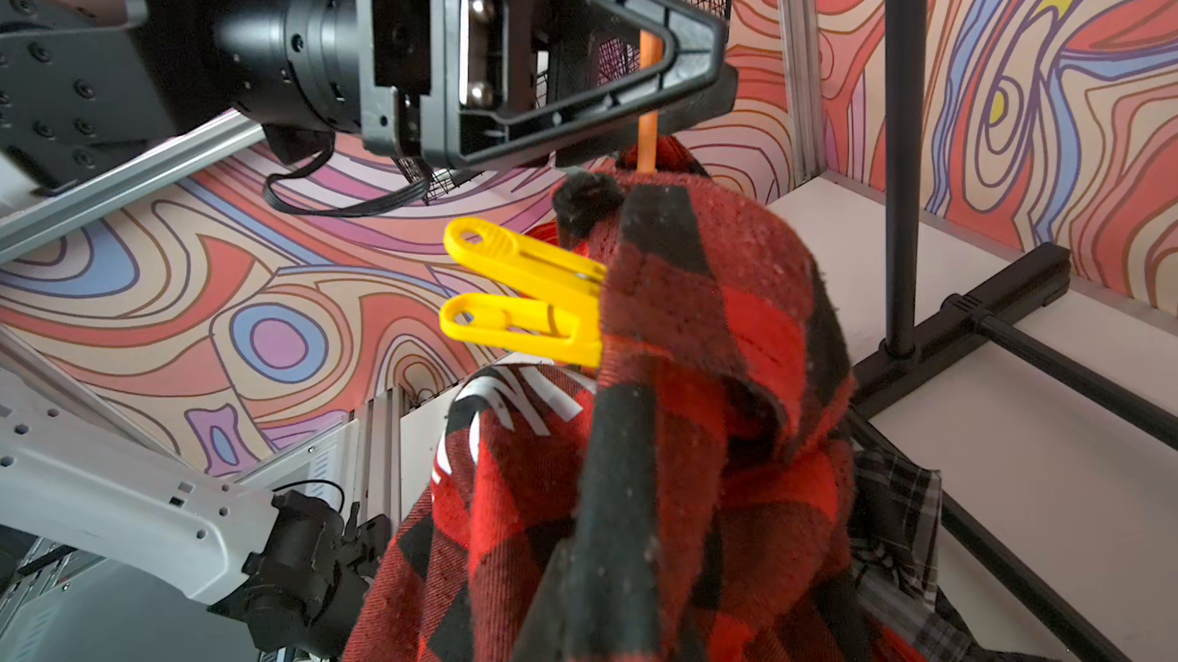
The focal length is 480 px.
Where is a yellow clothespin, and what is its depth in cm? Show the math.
Location: (548, 274)
Opposite edges: (511, 349), (534, 239)
Span in pixels = sqrt((534 - 511)^2 + (349 - 239)^2) = 112 px
True span: about 2.6 cm
Distance from the camera = focal length * true span / span in pixels = 480 * 2.6 / 112 = 11.1 cm
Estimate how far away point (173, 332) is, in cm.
58.2
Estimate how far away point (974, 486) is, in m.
0.379
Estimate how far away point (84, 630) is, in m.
0.567
